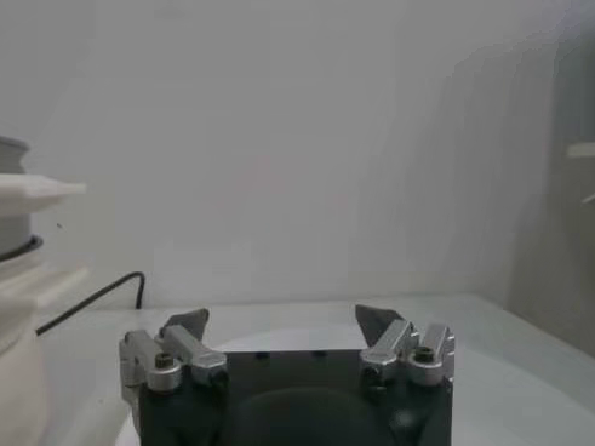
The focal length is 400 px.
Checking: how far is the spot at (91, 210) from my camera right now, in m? approximately 0.56 metres
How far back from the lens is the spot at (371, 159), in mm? approximately 583 millimetres
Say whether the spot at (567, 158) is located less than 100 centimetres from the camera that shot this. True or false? true
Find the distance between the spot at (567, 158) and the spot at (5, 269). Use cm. approximately 70 centimetres
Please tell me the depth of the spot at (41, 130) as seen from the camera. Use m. approximately 0.53 metres
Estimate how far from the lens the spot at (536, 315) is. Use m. approximately 0.64 metres
